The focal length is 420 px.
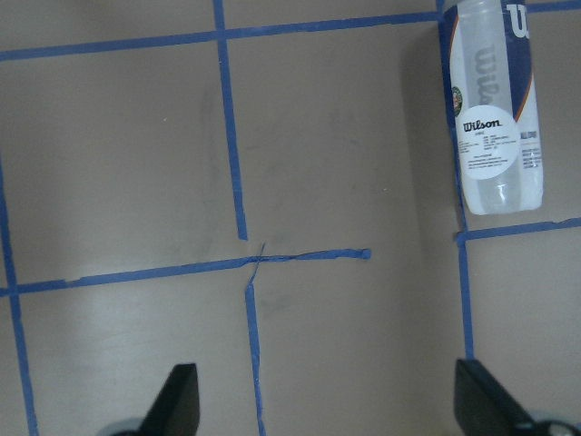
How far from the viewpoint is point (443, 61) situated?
45.7 centimetres

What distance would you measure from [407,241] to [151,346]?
0.984 feet

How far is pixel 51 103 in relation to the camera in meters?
0.431

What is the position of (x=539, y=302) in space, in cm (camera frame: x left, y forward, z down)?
(-28.2, 47.8, 9.5)

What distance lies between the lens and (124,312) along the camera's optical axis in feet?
1.472

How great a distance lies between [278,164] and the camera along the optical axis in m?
0.450

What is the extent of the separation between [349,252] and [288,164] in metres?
0.117

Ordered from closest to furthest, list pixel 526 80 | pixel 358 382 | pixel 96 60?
pixel 526 80 → pixel 96 60 → pixel 358 382

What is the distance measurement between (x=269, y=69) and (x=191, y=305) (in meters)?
0.264

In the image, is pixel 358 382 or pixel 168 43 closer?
pixel 168 43

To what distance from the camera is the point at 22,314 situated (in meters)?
0.442

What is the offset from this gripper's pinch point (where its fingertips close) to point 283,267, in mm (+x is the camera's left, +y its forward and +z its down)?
(21, 296, -6)

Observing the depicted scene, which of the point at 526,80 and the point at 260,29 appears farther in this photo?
the point at 260,29

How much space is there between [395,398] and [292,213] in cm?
23.8

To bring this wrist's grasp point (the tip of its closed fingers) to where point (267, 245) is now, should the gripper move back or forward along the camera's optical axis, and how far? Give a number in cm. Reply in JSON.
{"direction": "forward", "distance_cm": 29.4}

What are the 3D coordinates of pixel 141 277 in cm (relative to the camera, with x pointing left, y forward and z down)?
(16.0, 44.8, 6.2)

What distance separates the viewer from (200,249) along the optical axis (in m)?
0.450

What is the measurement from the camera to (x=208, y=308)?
1.490 ft

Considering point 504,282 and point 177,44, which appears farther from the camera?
point 504,282

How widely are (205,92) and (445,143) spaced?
26.4cm

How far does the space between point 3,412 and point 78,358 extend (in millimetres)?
100

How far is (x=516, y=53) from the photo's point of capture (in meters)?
0.387

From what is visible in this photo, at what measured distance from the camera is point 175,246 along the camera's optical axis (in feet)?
1.470

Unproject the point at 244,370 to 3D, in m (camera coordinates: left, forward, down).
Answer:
(0.051, 0.461, 0.165)

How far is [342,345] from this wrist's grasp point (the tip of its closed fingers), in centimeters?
31.9

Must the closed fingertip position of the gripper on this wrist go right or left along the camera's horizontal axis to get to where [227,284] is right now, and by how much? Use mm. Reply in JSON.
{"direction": "left", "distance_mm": 81}

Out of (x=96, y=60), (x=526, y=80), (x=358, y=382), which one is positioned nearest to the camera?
(x=526, y=80)
